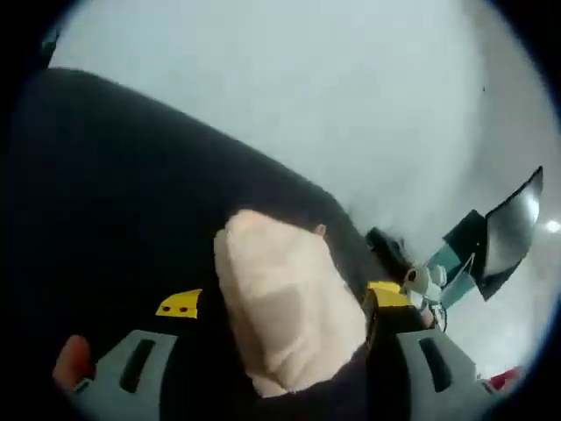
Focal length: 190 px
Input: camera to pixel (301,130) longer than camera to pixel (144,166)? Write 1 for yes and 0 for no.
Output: 1
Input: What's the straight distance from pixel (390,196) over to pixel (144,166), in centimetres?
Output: 116.4 cm
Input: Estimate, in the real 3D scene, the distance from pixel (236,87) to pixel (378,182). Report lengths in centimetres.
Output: 79.7 cm
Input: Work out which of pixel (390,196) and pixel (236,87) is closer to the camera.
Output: pixel (236,87)
